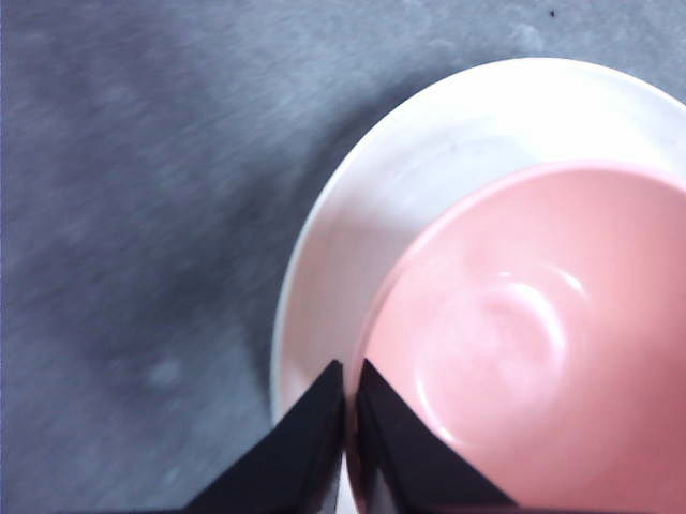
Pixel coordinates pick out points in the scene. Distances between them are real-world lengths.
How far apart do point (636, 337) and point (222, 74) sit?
0.163 metres

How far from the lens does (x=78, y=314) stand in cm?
15.1

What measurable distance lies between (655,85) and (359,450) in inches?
8.04

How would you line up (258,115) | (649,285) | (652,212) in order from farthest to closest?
1. (258,115)
2. (649,285)
3. (652,212)

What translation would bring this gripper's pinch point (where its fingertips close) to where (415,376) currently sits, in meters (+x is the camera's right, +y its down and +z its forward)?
(0.020, 0.009, 0.033)

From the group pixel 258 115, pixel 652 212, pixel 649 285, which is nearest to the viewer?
pixel 652 212

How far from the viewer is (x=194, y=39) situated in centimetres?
16.8

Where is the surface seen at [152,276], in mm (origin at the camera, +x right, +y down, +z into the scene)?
(-64, 6, 157)

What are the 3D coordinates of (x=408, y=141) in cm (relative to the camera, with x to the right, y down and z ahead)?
(2.0, -3.9, 16.4)

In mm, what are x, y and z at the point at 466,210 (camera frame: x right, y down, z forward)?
(30, -12, 126)

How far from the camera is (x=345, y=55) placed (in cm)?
18.1

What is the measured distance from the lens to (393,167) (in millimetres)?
165

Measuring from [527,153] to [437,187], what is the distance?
1.58 inches

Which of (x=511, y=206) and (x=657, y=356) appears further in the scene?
(x=657, y=356)

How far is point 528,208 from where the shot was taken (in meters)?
0.135

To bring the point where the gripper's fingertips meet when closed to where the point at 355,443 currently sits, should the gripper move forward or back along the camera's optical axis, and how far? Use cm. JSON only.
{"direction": "back", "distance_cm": 2.0}

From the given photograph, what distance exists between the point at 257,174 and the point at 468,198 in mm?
78

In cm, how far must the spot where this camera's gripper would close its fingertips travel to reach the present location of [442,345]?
4.7

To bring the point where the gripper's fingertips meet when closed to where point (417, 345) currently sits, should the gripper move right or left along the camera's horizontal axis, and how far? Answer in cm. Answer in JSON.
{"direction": "right", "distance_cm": 2.0}

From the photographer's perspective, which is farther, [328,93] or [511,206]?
[328,93]

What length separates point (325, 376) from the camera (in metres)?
0.111

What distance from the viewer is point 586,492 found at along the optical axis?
0.495ft

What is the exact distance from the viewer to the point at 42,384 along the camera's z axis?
0.146 m

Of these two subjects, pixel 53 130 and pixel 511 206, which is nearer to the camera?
pixel 511 206

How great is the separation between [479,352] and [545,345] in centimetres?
2.4

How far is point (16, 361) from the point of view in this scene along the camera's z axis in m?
0.145

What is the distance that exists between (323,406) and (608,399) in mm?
111
